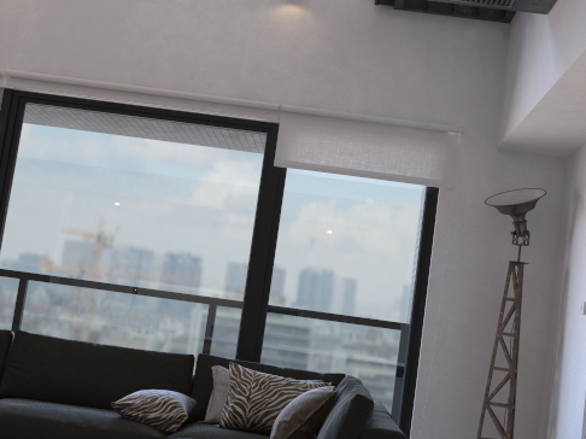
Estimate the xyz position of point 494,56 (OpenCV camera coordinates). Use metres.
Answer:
(1.17, -0.94, 6.14)

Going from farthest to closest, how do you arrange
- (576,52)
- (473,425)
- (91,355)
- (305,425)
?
(473,425) > (91,355) > (305,425) > (576,52)

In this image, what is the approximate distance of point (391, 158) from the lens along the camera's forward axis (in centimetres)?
608

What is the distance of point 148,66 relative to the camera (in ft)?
20.3

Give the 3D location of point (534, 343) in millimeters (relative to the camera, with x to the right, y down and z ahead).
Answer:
(1344, 686, 5957)

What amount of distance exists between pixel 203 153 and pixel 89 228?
784 mm

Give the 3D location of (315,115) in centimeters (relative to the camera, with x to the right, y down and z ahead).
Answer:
(13, -60, 613)

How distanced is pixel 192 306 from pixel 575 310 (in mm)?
2133

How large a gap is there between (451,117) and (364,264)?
0.98 metres

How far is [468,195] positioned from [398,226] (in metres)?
0.43

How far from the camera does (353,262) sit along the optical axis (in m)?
6.12

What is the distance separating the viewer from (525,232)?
18.8 feet

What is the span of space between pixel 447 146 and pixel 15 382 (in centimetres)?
268

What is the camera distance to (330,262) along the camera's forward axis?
6124 mm

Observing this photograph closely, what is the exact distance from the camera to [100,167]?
623 cm

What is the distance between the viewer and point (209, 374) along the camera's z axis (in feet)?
18.0

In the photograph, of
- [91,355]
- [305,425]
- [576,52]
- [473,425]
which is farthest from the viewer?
[473,425]

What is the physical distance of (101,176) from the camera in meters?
6.22

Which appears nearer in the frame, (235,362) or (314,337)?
(235,362)

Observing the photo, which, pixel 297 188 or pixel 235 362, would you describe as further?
pixel 297 188

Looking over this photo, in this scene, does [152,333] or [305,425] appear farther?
[152,333]

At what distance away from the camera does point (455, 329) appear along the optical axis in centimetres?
598

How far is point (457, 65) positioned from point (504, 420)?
6.59ft
